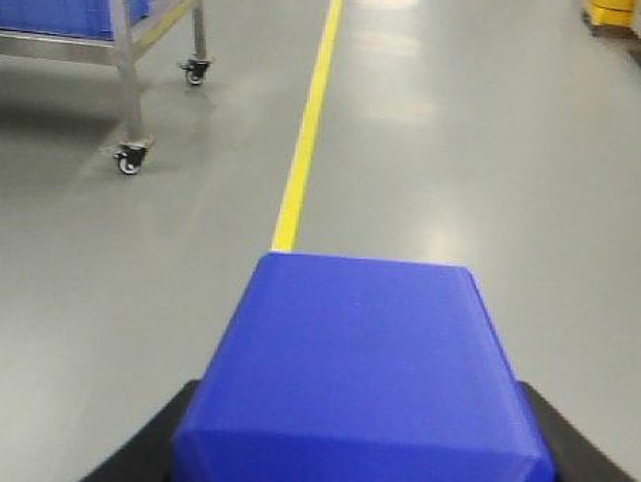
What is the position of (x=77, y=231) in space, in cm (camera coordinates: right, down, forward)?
(-64.6, -2.6, 192.8)

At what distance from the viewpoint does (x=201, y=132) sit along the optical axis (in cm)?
245.6

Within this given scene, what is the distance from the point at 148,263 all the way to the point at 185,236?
145mm

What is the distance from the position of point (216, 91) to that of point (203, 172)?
2.102 ft

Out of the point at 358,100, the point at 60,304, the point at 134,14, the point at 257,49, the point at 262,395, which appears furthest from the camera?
the point at 257,49

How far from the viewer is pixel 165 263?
1.82 m

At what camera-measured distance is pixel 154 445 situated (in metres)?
0.10

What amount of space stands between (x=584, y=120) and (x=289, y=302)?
2.83 meters

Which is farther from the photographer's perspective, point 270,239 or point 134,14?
point 134,14

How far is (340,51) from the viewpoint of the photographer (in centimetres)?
320.6

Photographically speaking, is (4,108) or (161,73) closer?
(4,108)

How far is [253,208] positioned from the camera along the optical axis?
6.774 feet

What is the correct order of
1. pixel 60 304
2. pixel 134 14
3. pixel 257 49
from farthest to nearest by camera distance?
pixel 257 49
pixel 134 14
pixel 60 304

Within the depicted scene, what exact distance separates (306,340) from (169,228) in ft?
6.23

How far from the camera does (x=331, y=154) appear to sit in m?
2.38

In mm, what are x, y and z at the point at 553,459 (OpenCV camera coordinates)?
(30, 28, 89)

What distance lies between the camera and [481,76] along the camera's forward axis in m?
3.06

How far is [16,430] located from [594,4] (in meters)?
3.33

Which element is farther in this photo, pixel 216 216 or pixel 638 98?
pixel 638 98

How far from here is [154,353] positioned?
154.9 centimetres

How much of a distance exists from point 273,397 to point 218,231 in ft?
6.18

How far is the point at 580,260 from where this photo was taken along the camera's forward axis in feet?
6.29

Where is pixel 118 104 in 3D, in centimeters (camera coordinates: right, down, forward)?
(-72.3, -49.1, 260.3)
